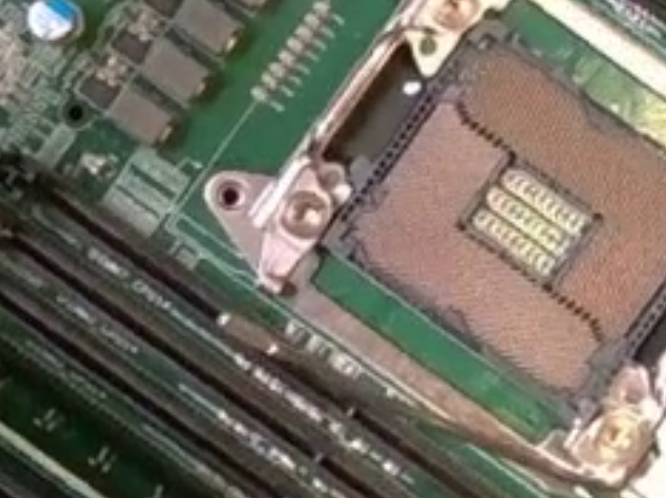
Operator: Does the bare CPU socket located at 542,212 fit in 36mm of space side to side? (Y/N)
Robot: N
